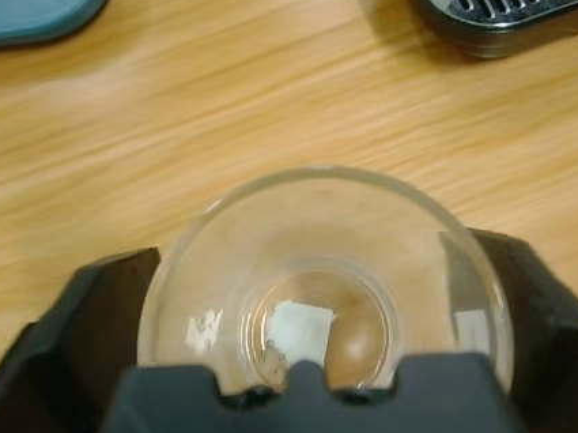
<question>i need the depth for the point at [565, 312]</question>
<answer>7 cm.</answer>
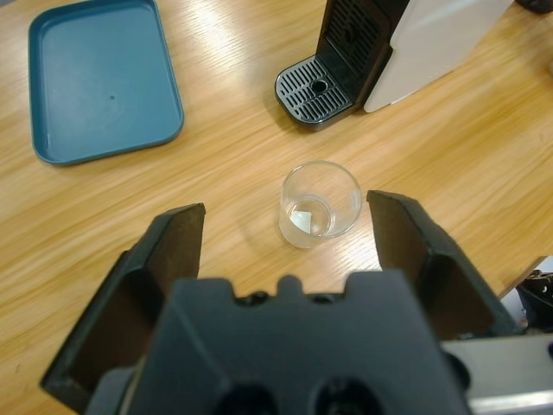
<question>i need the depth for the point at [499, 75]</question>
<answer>37 cm.</answer>
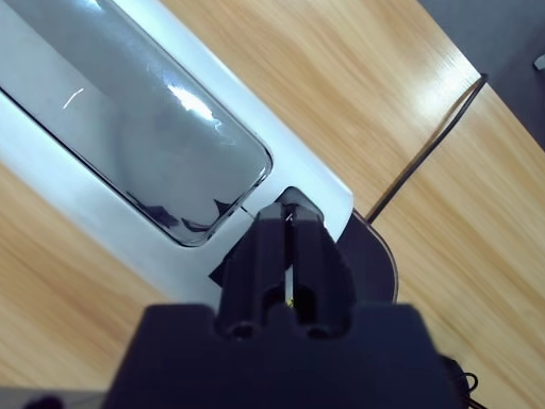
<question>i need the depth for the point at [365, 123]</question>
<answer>38 cm.</answer>
